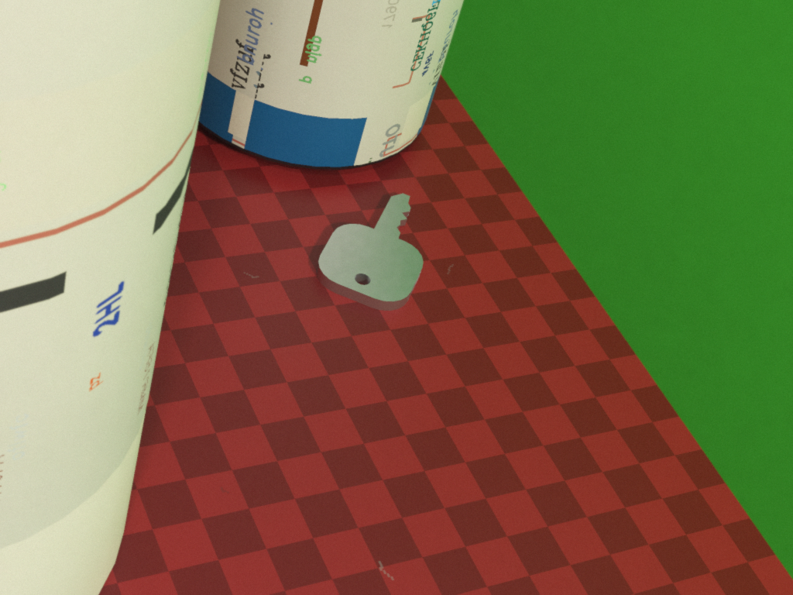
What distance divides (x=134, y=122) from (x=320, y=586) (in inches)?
5.23

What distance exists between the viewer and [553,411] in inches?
13.40

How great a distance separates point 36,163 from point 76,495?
3.06 inches

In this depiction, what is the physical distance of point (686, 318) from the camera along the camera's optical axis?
22.68 inches

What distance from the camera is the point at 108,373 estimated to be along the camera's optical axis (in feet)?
0.726

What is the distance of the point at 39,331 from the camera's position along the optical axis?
0.654 ft

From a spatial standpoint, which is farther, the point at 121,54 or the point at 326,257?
the point at 326,257

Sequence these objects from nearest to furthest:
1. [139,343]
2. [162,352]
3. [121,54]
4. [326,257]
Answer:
[121,54], [139,343], [162,352], [326,257]

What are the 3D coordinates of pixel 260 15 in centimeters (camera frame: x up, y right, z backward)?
(6.8, -3.3, -34.8)

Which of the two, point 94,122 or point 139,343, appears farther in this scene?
point 139,343

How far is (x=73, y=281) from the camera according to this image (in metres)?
0.197

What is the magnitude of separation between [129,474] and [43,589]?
0.025 metres

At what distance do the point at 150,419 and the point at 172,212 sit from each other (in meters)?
0.104

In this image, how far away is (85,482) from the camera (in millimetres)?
237

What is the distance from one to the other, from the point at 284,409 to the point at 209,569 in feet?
0.154

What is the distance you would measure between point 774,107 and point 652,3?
80 millimetres

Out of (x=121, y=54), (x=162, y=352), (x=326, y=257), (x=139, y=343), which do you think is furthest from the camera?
(x=326, y=257)

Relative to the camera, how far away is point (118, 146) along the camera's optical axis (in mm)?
186

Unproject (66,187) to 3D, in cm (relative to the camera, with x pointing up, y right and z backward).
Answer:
(1.4, -4.2, -18.3)

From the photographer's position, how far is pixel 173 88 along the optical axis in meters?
0.191

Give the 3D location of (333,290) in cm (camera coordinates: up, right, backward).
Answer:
(0.2, -1.5, -35.1)

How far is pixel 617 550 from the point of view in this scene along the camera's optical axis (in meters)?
0.315

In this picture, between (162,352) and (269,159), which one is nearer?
(162,352)
